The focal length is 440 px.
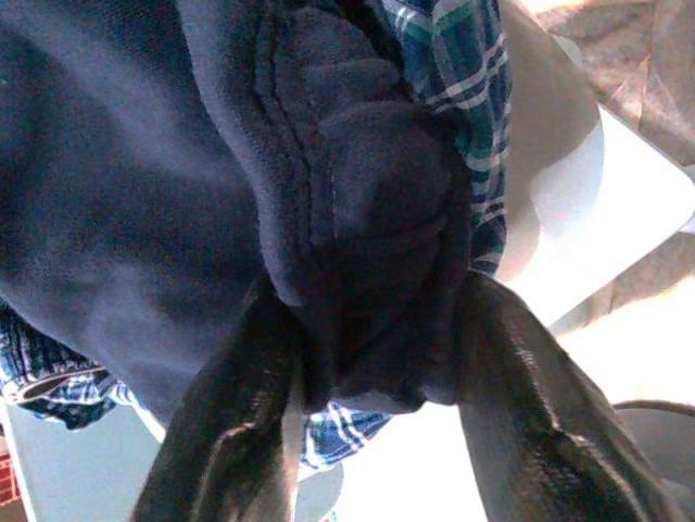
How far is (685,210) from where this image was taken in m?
0.310

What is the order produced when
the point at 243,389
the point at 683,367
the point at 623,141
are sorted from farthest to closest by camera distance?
the point at 683,367, the point at 623,141, the point at 243,389

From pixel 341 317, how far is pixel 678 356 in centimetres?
65.4

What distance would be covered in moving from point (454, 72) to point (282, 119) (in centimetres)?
4.0

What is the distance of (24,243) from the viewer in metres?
0.105

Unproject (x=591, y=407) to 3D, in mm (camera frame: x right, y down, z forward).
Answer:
(33, 20, 60)

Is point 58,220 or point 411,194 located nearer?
point 411,194

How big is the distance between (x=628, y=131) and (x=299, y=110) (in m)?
0.342

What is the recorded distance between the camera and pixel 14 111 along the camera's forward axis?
0.329 feet

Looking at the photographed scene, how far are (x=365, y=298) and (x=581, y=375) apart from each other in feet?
0.127

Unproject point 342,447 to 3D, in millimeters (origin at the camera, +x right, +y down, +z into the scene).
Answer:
(-2, 58, 134)

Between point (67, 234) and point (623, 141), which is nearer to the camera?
point (67, 234)

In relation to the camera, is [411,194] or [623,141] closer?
[411,194]

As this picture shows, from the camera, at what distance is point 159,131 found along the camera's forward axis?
9.1 centimetres

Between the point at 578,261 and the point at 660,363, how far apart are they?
1.153 feet

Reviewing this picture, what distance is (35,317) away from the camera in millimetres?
116

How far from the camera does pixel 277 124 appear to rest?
0.069 meters

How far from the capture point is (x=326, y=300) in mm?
78

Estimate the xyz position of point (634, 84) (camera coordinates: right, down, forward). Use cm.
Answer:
(37.5, -23.0, 56.5)

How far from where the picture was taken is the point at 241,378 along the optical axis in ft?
0.212

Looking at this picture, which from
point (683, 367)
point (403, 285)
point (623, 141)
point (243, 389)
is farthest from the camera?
point (683, 367)

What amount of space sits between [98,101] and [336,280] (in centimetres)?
6.7

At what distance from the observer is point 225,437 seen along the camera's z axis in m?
0.058
